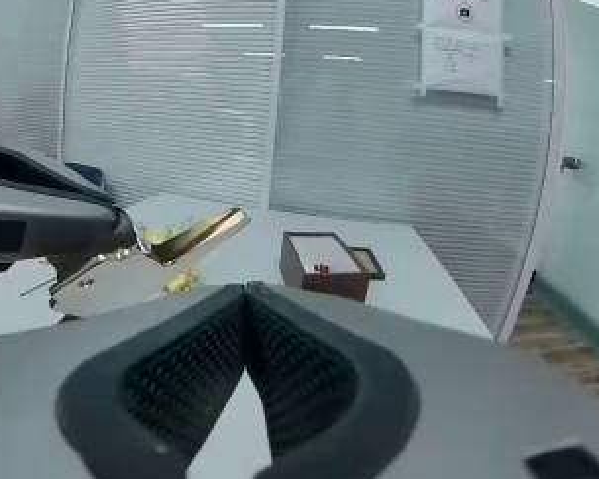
How far does the camera sit from point 218,177, in inches? A rough figure will do. Reply in plain English. From the look of it, point 218,177 is 44 inches from the camera.
20 inches: is point 315,73 farther than that from the camera? (Y/N) Y.
What's the camera depth reading for point 352,234, in inches? A rough figure will do. Reply in plain English. The camera sees point 352,234 at a depth of 39 inches.
Pick the farther one: point 427,55 or point 234,275. Reply in plain English. Between point 427,55 and point 234,275, the greater distance from the camera belongs to point 427,55.
depth of point 132,238
Use inches. A rough figure will do. Reply in plain English. From the look of it, point 132,238 is 6 inches from the camera.
What's the z-distance of point 417,126 from the camera, in inches? A rough figure will do. Reply in plain English. Along the camera's viewing axis, point 417,126 is 39 inches out.
